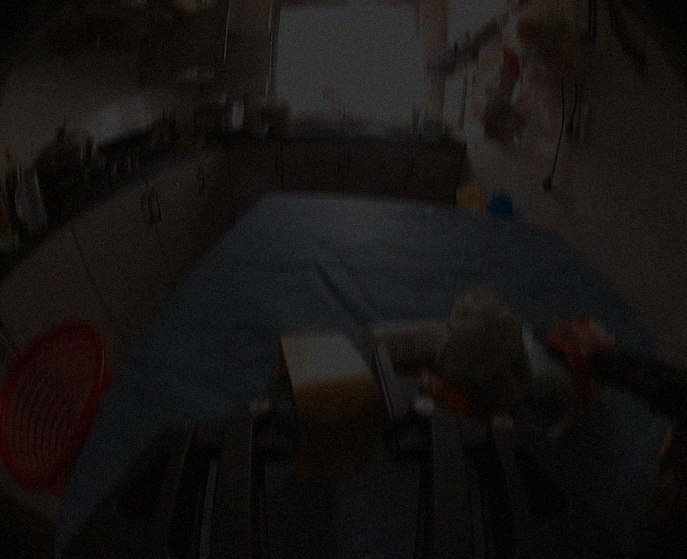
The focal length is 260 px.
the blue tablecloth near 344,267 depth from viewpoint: 29.7 cm
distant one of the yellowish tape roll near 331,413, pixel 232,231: Pixel 232,231
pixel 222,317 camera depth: 21.7 cm
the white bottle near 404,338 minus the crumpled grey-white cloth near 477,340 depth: 3.5 cm
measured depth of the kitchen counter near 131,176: 65.7 cm
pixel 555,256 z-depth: 37.5 cm
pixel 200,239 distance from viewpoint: 123.5 cm
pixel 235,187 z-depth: 150.5 cm
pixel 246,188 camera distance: 150.9 cm
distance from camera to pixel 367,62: 145.9 cm
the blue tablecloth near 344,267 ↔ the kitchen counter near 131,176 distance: 91.5 cm
